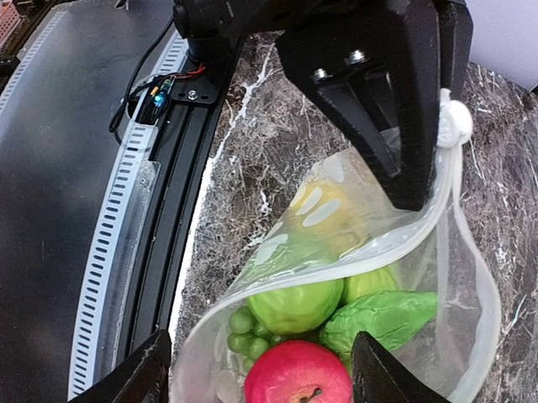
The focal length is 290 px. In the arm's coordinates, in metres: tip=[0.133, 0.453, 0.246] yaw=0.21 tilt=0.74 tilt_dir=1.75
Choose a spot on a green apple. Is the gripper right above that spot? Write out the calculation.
Green apple: pixel (294, 310)
Spot straight below the gripper: (256, 305)
Error right in the picture ≈ 0.024 m
Error up in the picture ≈ 0.006 m
Picture right, in the arm's axes = (cos(yaw), sin(yaw)) = (cos(0.21), sin(0.21)) = (0.978, 0.208)
Picture up, in the arm's axes = (-sin(yaw), cos(yaw)) = (-0.208, 0.978)
Move = error right × picture right + error up × picture up = 0.024 × (0.978, 0.208) + 0.006 × (-0.208, 0.978) = (0.022, 0.011) m
Goal = tip + move = (0.133, 0.453) + (0.022, 0.011) = (0.155, 0.464) m
Length of the move = √(0.022² + 0.011²) = 0.025 m
Lined up (within 0.02 m)? 0.025 ≥ 0.02, so no
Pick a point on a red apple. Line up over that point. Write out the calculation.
Red apple: pixel (298, 371)
Spot straight below the gripper: (256, 305)
Error right in the picture ≈ 0.023 m
Error up in the picture ≈ -0.031 m
Picture right, in the arm's axes = (cos(yaw), sin(yaw)) = (cos(0.21), sin(0.21)) = (0.978, 0.208)
Picture up, in the arm's axes = (-sin(yaw), cos(yaw)) = (-0.208, 0.978)
Move = error right × picture right + error up × picture up = 0.023 × (0.978, 0.208) + (-0.031) × (-0.208, 0.978) = (0.029, -0.026) m
Goal = tip + move = (0.133, 0.453) + (0.029, -0.026) = (0.162, 0.427) m
Length of the move = √(0.029² + (-0.026)²) = 0.039 m
Lined up to begin with (within 0.02 m)? 0.039 ≥ 0.02, so no
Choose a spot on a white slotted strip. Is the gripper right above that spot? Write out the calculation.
White slotted strip: pixel (139, 134)
Spot straight below the gripper: (256, 305)
Error right in the picture ≈ -0.167 m
Error up in the picture ≈ 0.221 m
Picture right, in the arm's axes = (cos(yaw), sin(yaw)) = (cos(0.21), sin(0.21)) = (0.978, 0.208)
Picture up, in the arm's axes = (-sin(yaw), cos(yaw)) = (-0.208, 0.978)
Move = error right × picture right + error up × picture up = -0.167 × (0.978, 0.208) + 0.221 × (-0.208, 0.978) = (-0.209, 0.181) m
Goal = tip + move = (0.133, 0.453) + (-0.209, 0.181) = (-0.076, 0.634) m
Length of the move = √((-0.209)² + 0.181²) = 0.276 m
Lined up (within 0.02 m)? 0.276 ≥ 0.02, so no
